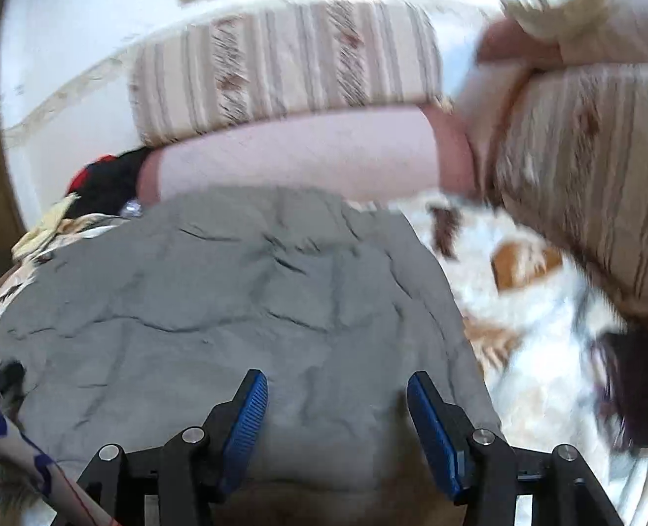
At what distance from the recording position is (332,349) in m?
0.157

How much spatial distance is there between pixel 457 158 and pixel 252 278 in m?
0.582

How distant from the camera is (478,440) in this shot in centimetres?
6.4

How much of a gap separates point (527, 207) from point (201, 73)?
2.484ft

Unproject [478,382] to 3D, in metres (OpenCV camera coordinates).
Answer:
(0.079, 0.060, 0.132)

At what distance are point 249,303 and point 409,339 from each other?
3.80 inches

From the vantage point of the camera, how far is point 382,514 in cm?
9.0

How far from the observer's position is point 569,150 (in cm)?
35.2

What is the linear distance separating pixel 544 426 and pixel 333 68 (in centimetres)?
73.3

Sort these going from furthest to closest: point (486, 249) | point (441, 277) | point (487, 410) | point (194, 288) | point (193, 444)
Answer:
point (486, 249) > point (441, 277) > point (194, 288) > point (487, 410) > point (193, 444)

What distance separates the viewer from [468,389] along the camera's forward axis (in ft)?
0.419

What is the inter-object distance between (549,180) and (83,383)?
0.646 metres

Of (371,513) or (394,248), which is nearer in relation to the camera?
(371,513)

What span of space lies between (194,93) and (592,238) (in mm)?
828

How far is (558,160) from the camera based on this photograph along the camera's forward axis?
15.13 inches

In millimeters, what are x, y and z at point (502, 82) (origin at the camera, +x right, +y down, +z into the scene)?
(408, -444, 534)

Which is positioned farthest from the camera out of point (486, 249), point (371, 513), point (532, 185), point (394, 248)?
point (532, 185)

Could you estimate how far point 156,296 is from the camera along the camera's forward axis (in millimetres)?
177

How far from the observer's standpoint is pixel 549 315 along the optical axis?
0.259 meters

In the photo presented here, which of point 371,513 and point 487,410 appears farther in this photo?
point 487,410

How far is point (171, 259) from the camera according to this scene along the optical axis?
206 millimetres

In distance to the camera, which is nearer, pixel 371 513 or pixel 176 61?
pixel 371 513

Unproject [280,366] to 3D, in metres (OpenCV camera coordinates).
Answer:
(-0.022, 0.052, 0.148)
